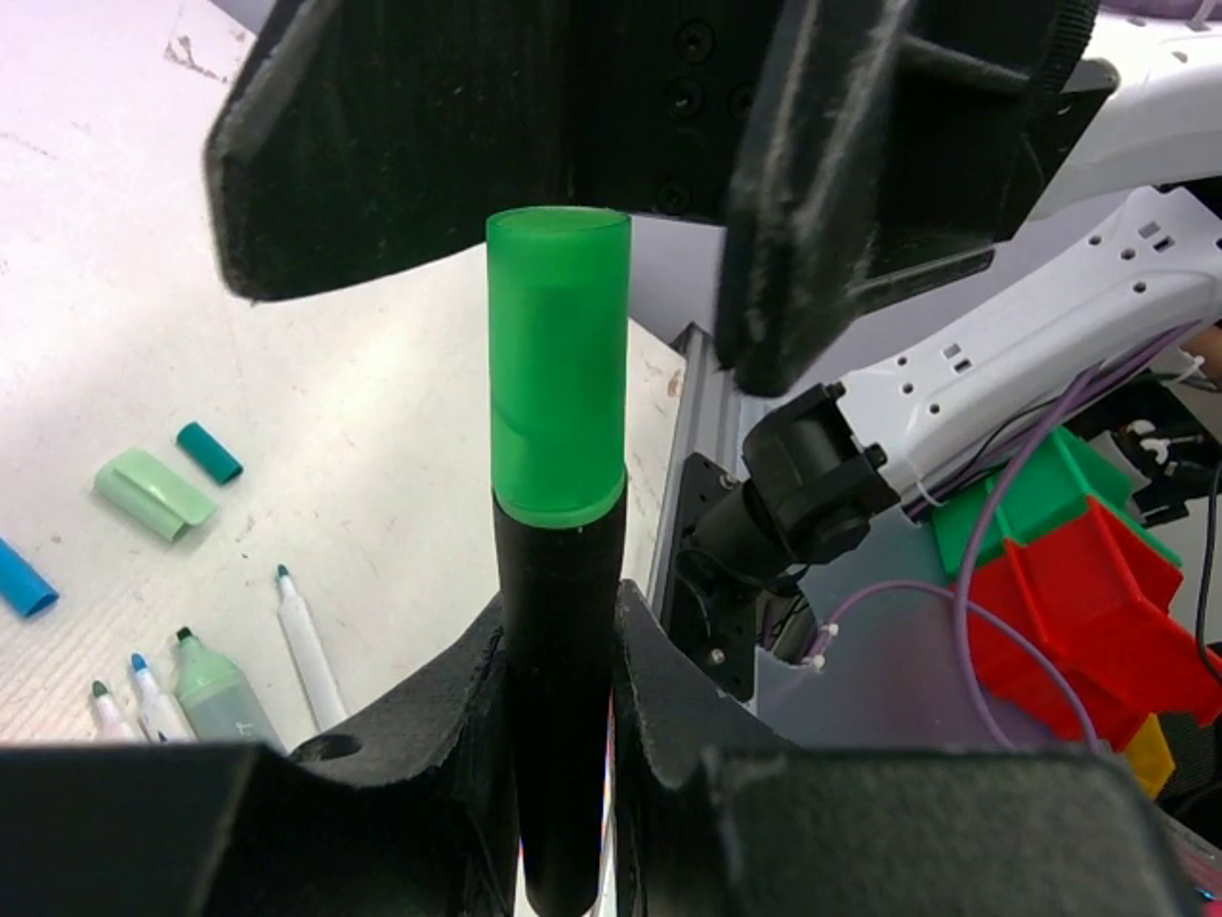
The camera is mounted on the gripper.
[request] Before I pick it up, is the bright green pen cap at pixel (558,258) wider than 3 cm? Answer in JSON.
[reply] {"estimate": false}
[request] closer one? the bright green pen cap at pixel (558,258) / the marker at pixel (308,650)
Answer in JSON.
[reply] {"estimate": "bright green pen cap"}
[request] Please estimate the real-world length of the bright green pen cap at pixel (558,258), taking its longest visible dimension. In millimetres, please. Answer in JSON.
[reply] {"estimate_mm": 35}
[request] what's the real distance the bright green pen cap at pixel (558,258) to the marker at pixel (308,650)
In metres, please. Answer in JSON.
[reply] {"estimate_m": 0.29}
